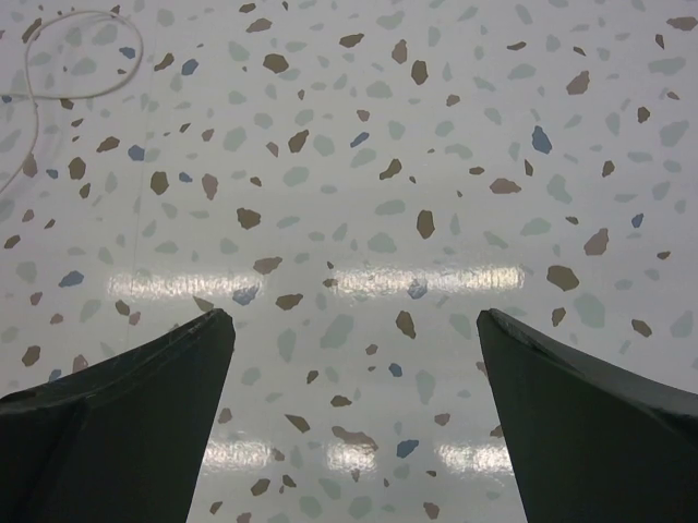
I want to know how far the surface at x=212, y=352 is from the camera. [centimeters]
13.0 centimeters from the camera.
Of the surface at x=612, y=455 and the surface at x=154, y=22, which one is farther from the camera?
The surface at x=154, y=22 is the farther one.
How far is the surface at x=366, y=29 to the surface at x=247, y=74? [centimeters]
The distance is about 10.1 centimeters.
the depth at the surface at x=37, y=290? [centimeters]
It's roughly 31.8 centimeters from the lens.
